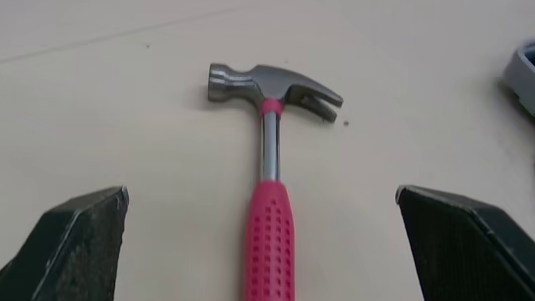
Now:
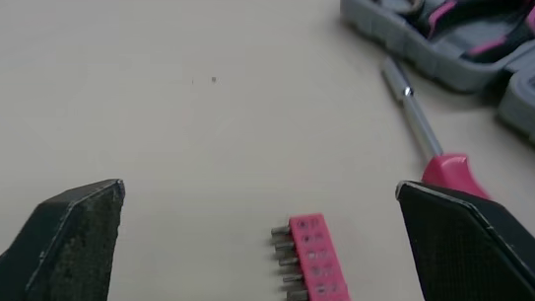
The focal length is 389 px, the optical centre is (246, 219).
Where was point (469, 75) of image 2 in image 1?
out of view
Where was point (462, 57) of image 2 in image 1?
out of view
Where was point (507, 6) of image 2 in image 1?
out of view
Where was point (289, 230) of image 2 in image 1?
out of view
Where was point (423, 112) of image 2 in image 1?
out of view
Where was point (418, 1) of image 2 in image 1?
out of view
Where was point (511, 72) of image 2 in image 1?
out of view
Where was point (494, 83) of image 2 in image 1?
out of view
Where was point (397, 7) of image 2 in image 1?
out of view
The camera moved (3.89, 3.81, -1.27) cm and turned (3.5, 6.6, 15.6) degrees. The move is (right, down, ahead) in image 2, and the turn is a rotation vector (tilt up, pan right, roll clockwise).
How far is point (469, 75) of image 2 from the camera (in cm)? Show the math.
In image 1: out of view, so can't triangulate
Depth by eye ≈ 21.8 cm
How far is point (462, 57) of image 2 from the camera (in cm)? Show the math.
In image 1: out of view, so can't triangulate
Depth by eye ≈ 22.4 cm
